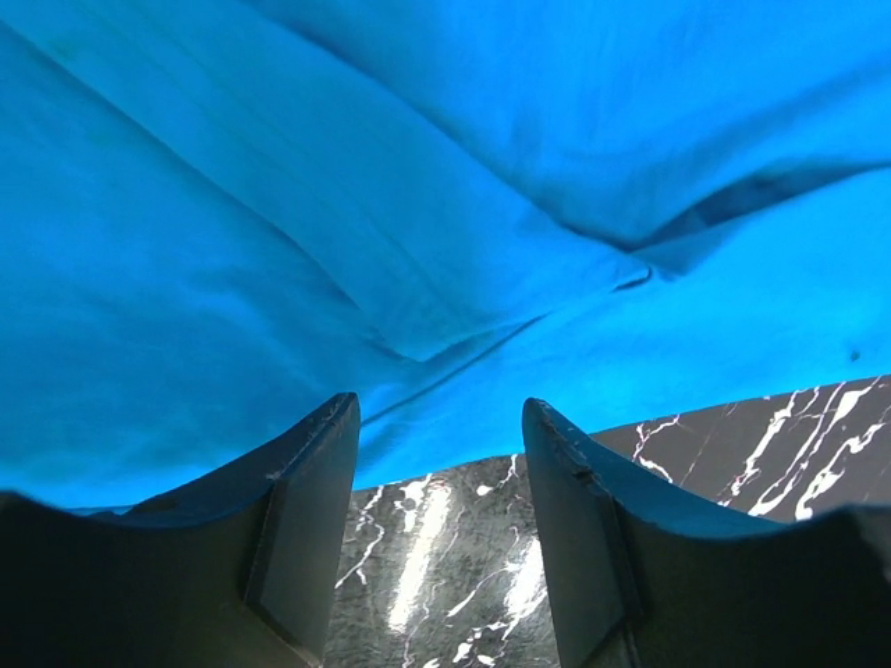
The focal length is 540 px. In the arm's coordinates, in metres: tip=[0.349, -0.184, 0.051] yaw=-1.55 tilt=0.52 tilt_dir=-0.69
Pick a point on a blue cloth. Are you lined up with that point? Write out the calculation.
Blue cloth: pixel (273, 208)
Going straight down, the gripper lands at: (414, 366)
Gap right in the picture ≈ -0.036 m
Gap up in the picture ≈ 0.053 m
Picture right, in the arm's axes = (cos(yaw), sin(yaw)) = (cos(-1.55), sin(-1.55)) = (0.021, -1.000)
Picture up, in the arm's axes = (-sin(yaw), cos(yaw)) = (1.000, 0.021)
Move = gap right * picture right + gap up * picture up = -0.036 * (0.021, -1.000) + 0.053 * (1.000, 0.021) = (0.052, 0.037) m
Target = tip + move = (0.349, -0.184) + (0.052, 0.037) = (0.401, -0.147) m
Distance to move = sqrt(0.052^2 + 0.037^2) = 0.064 m
Lined up (within 0.02 m)? 0.064 >= 0.02, so no
